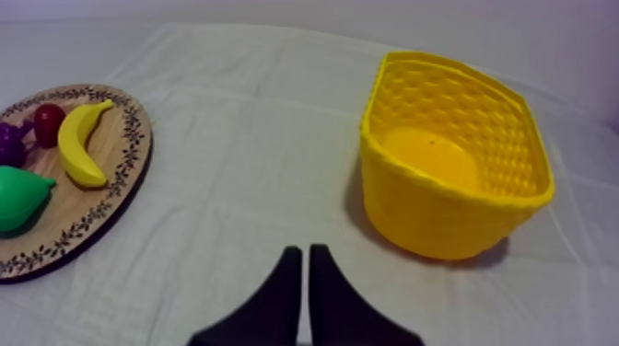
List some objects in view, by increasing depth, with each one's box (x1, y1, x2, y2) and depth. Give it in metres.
- green toy vegetable: [0, 166, 55, 234], 0.247 m
- round wooden tray: [0, 85, 152, 283], 0.274 m
- yellow toy banana: [58, 99, 113, 188], 0.319 m
- red toy fruit: [34, 103, 65, 148], 0.323 m
- yellow basket: [360, 52, 555, 260], 0.429 m

